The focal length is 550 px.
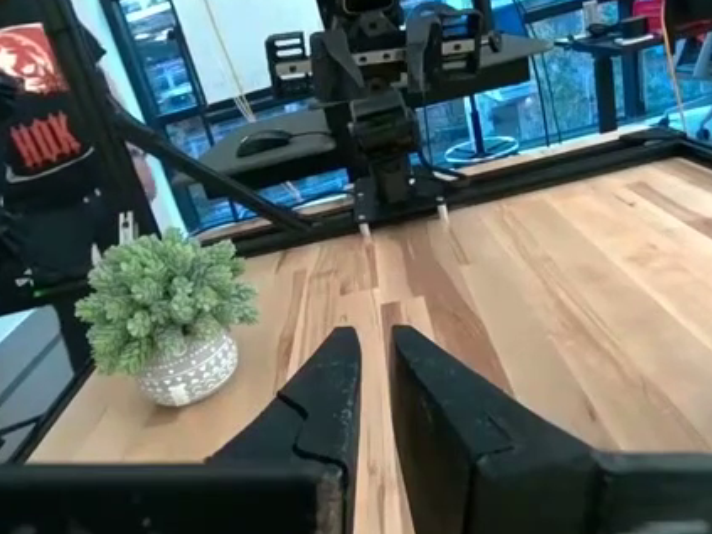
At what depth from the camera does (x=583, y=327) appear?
1.450 ft

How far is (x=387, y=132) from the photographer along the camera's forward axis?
69.8 centimetres

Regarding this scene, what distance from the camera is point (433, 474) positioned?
0.076m

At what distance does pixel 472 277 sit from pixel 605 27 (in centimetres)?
231.6

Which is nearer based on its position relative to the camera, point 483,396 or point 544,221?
point 483,396

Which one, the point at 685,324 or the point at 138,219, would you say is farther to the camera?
the point at 138,219

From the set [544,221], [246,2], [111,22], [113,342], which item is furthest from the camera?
[111,22]

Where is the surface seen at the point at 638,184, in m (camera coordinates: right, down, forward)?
(0.340, -0.100, 0.674)

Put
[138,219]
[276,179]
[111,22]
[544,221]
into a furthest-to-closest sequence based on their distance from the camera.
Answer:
1. [111,22]
2. [276,179]
3. [138,219]
4. [544,221]

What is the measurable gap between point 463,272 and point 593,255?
0.125 m

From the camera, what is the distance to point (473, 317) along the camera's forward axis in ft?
1.626

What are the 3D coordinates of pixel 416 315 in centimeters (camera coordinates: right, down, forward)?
(5.7, 4.6, 52.3)

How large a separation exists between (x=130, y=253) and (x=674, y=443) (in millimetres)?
405

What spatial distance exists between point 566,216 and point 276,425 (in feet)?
2.086

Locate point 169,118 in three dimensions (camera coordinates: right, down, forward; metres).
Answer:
(-1.235, -0.978, 3.506)

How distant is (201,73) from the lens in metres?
3.247

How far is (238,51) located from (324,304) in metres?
2.958

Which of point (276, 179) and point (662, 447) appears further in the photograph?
point (276, 179)

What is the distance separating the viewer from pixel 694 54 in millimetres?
3145

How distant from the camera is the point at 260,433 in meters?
0.063

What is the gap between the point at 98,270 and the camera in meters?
0.437

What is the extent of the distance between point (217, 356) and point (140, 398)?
0.342 ft

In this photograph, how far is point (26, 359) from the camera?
278.1 centimetres
